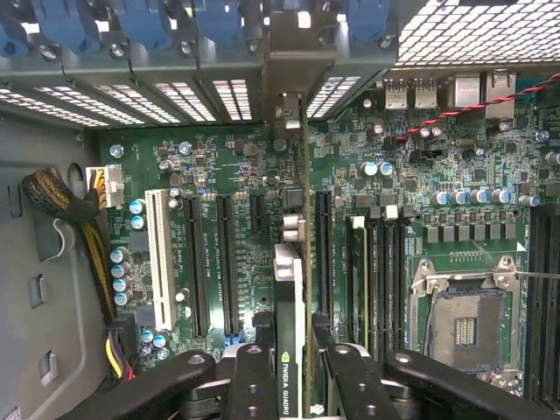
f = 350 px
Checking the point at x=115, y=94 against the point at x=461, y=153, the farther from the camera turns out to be the point at x=461, y=153.
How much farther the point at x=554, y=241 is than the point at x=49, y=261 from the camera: 6 cm.
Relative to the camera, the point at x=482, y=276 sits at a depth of 22 cm.
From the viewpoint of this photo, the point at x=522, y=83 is 21 cm away.
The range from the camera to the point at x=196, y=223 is 22 cm.
